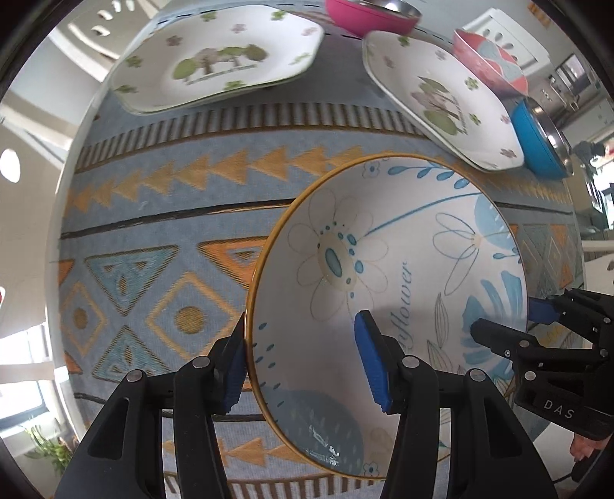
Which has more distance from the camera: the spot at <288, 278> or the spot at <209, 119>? the spot at <209, 119>
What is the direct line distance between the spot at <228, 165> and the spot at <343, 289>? 11.0 centimetres
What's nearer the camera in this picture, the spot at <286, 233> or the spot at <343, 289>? the spot at <286, 233>
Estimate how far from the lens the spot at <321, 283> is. 12.6 centimetres
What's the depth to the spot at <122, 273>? 12.3 centimetres
